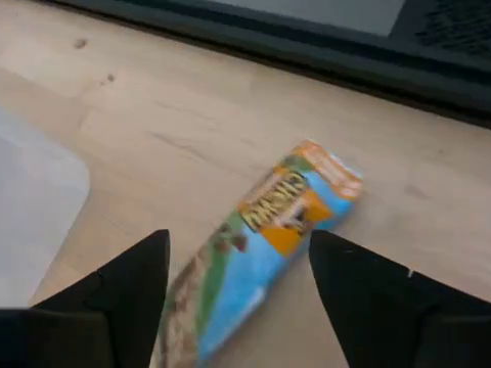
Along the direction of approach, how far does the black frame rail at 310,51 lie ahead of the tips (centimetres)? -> 8.2
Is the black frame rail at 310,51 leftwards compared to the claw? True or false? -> false
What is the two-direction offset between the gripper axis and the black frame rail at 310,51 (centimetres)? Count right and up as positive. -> 4.0, 6.1
